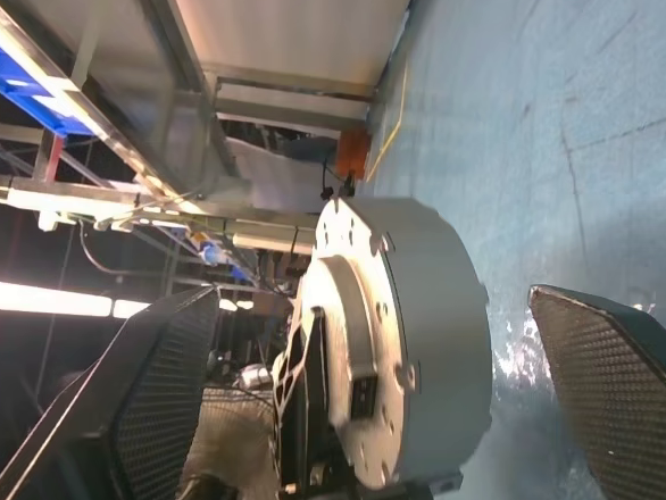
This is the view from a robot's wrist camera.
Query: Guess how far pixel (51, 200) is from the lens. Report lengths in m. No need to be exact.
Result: Pixel (51, 200) sits about 0.88 m away.
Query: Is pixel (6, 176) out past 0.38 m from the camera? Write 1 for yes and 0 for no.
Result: 1
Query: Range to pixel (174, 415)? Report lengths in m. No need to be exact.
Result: 0.08 m from the camera.
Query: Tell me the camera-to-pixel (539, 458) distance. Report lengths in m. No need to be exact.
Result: About 0.20 m from the camera.
